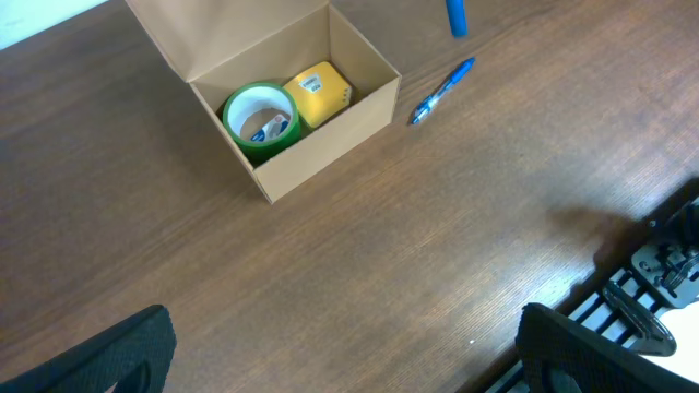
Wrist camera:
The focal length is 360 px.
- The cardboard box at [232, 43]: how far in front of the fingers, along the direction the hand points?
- 357 millimeters
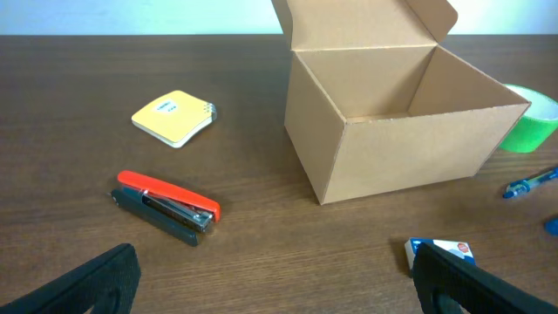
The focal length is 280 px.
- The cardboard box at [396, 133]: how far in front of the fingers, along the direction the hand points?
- 153 millimeters
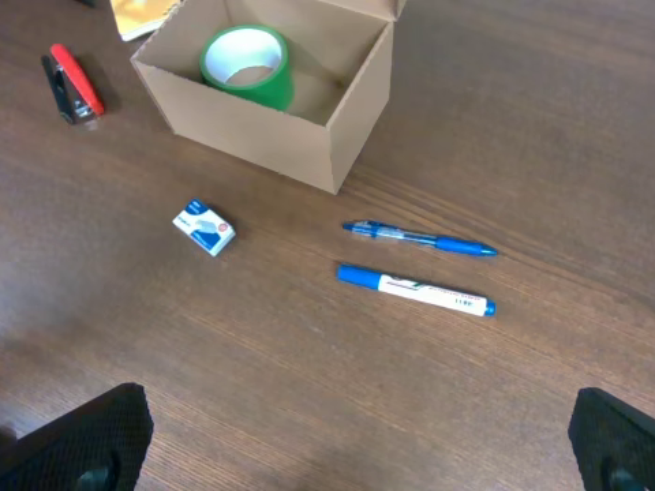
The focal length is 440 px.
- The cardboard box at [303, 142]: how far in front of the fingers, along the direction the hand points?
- 304 millimeters
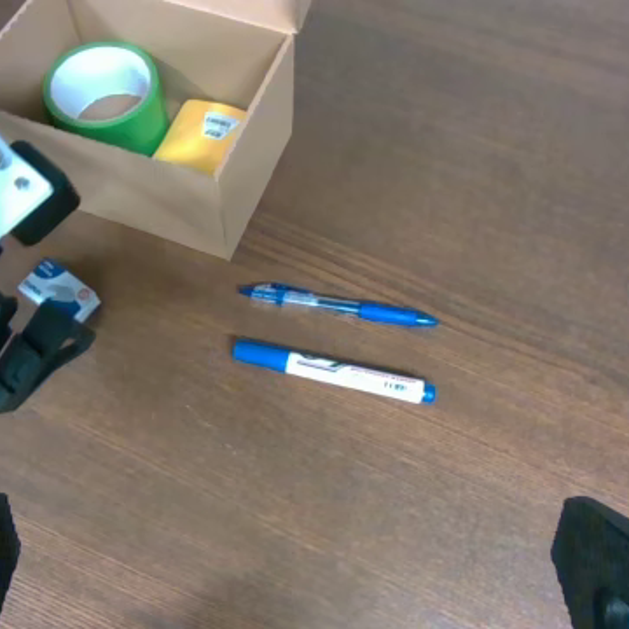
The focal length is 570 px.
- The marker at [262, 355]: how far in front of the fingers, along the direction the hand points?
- 271 millimeters
